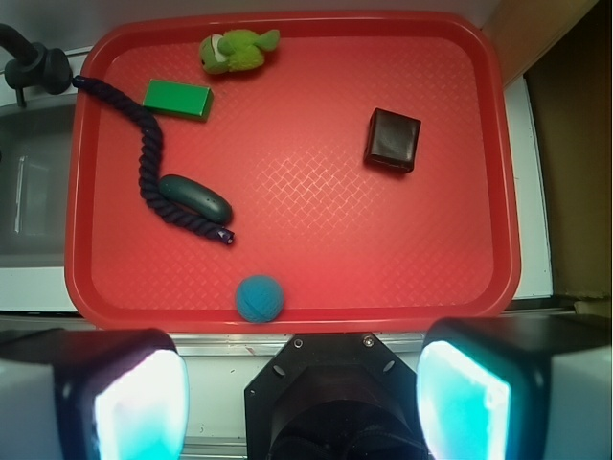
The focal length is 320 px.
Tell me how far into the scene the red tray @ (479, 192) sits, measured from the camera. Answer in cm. 29.0cm
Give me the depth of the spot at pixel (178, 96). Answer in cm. 29.9cm
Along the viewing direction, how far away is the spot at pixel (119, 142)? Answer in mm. 306mm
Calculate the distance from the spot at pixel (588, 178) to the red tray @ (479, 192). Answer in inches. 3.7in
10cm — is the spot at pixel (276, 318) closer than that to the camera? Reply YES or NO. NO
